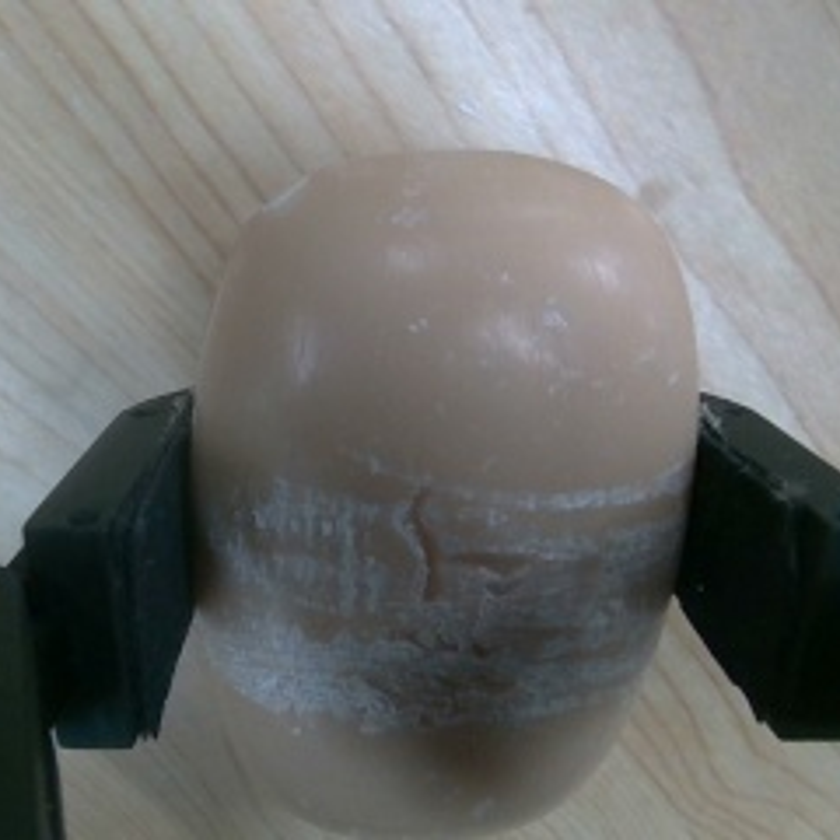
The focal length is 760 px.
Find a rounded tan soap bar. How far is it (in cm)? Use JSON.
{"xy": [446, 418], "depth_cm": 6.7}
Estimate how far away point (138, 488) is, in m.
0.068
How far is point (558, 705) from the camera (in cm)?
7.8
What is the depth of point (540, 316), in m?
0.067
